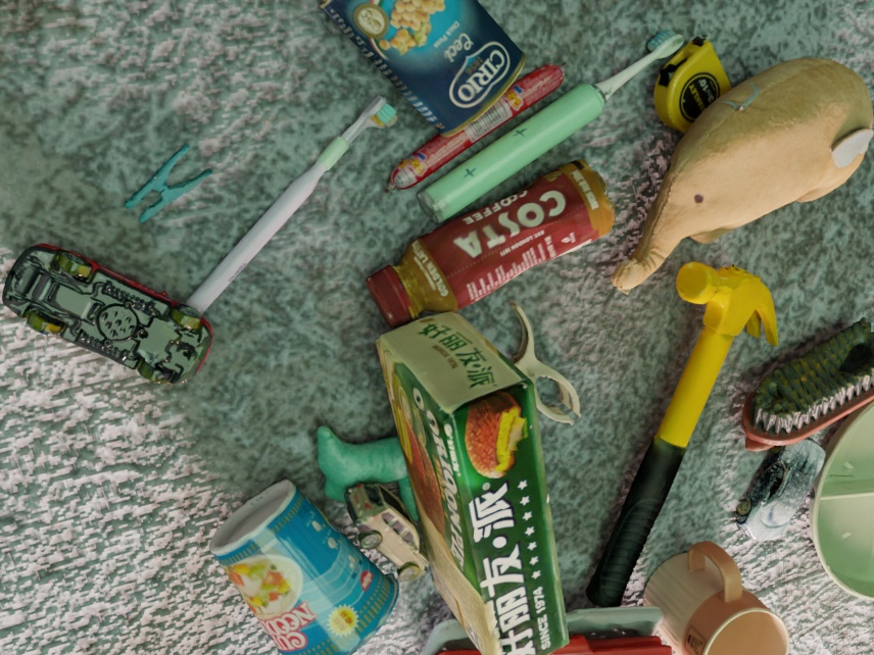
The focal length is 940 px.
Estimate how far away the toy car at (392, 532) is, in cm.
67.5
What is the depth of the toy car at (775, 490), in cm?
82.7
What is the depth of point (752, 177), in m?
0.634
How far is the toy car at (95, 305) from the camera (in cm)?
58.0
